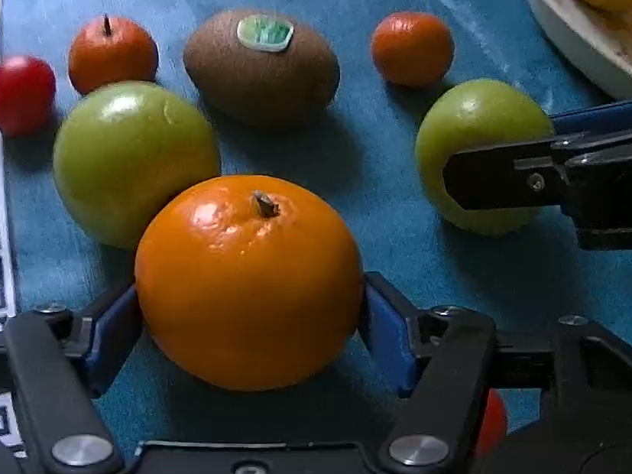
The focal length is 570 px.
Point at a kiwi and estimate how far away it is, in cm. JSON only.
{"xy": [270, 91], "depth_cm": 21.1}
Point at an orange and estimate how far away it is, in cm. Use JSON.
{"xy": [245, 270], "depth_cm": 12.3}
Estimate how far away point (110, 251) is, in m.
0.197
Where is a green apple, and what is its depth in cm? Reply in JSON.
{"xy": [131, 146], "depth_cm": 17.0}
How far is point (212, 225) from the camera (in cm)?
13.0
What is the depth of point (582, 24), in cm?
28.5
